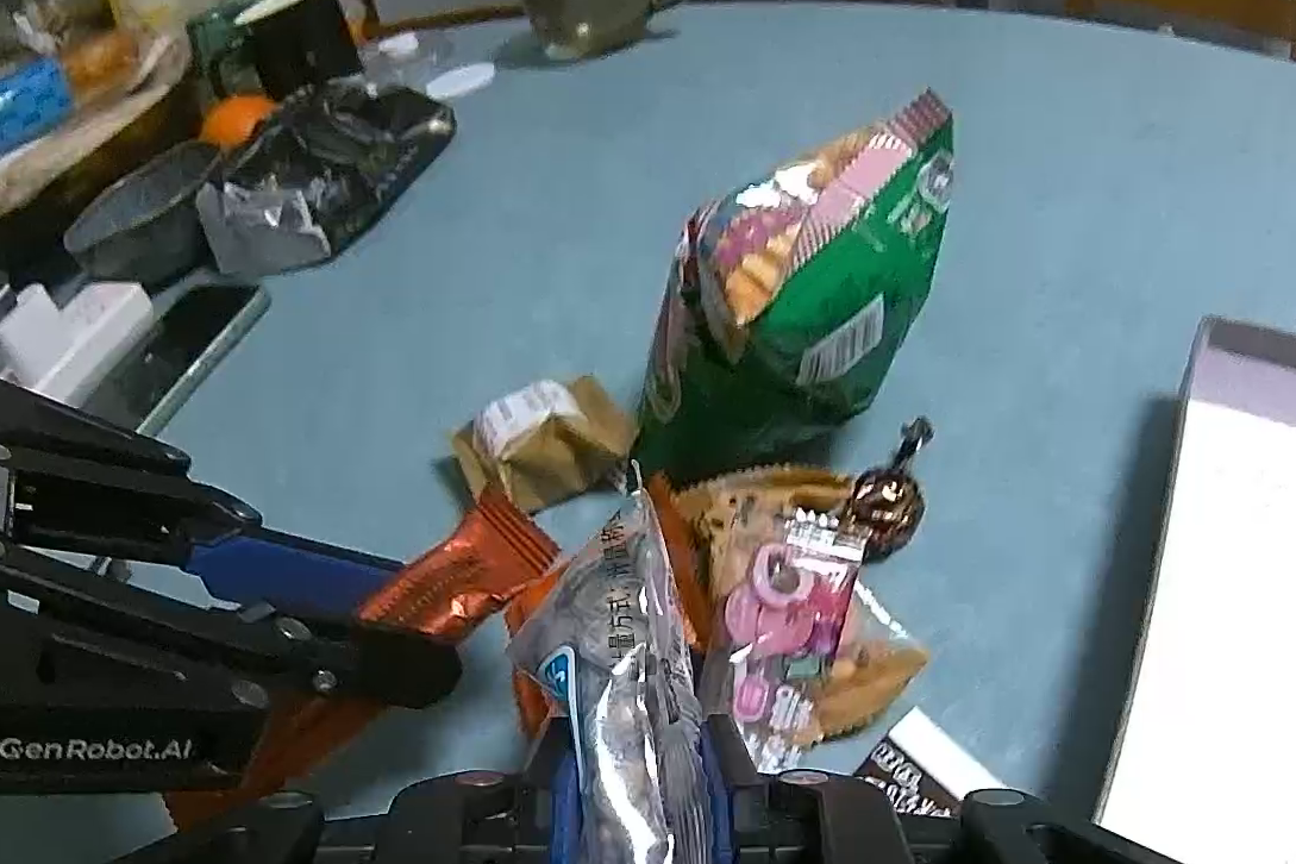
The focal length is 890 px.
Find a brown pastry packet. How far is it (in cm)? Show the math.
Position in the image: (550, 438)
Edge pixels: (466, 479), (619, 409)
Apparent size = sqrt((619 - 466)**2 + (479 - 409)**2) = 168 px
True size ~ 5.7 cm
Depth = focal length * true size / apparent size = 890 * 5.7 / 168 = 30.2 cm
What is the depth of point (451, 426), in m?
0.346
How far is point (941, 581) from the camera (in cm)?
25.4
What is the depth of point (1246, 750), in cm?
19.2
